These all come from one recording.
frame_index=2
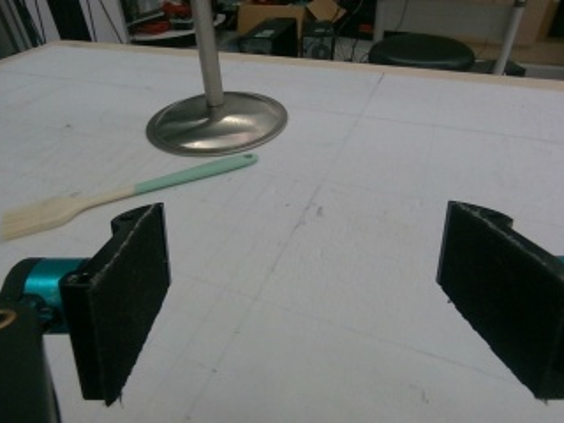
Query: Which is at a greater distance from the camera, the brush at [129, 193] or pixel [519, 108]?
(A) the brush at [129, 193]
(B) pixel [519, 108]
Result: (B)
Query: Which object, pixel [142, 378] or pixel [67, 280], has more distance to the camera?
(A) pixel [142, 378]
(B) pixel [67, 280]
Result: (A)
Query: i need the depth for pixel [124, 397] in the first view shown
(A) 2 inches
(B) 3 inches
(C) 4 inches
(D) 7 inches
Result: (D)
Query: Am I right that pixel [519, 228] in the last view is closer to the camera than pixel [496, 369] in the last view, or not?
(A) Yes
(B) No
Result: (B)
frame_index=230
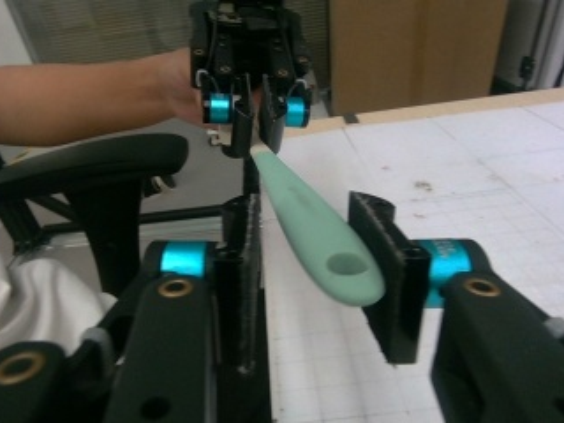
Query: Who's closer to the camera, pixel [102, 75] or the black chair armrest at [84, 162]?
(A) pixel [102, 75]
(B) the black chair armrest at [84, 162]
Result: (A)
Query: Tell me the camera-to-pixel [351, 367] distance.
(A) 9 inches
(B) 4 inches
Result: (A)
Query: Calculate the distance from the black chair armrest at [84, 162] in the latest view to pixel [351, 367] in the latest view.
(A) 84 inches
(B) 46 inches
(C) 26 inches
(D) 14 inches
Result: (D)
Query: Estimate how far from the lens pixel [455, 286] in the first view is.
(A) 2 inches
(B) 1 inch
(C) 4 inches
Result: (C)
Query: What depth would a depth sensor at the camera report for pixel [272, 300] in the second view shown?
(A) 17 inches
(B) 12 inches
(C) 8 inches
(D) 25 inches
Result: (B)
